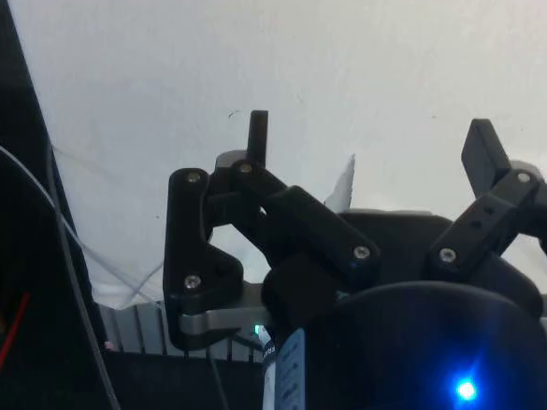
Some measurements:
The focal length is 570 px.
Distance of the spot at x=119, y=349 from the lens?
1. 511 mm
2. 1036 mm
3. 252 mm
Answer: 2.
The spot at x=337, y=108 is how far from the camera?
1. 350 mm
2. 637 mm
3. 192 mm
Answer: 2.
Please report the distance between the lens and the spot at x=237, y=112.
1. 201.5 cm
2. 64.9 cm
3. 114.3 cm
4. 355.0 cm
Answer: 2.
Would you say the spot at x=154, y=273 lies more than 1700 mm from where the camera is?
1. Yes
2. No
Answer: 2.
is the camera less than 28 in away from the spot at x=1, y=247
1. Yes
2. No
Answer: 2.
